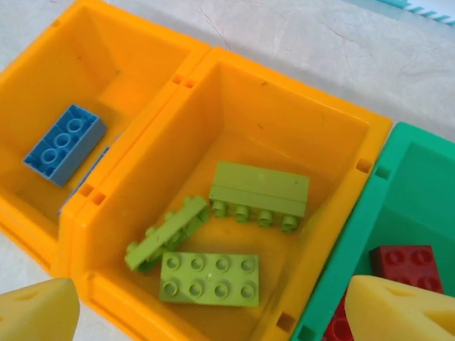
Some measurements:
The green plate is approximately 0.031 meters in width.
The direct distance between the long green brick at pixel (259, 190) and the green bin at pixel (423, 206) works out to 0.104 meters.
The range from the camera to the long green brick is 0.215 meters.
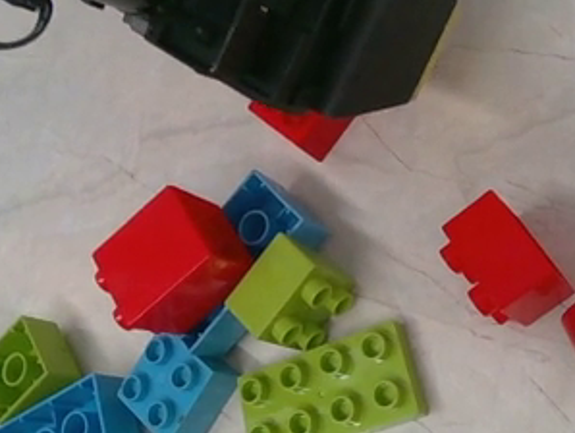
The small red lego is approximately 0.024 meters in width.
The range from the camera to the small red lego is 0.218 meters.
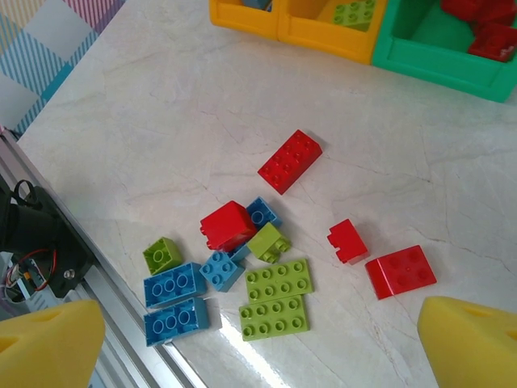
The long red brick is approximately 0.035 meters in width.
The range from the camera to the red plate is 0.256 meters.
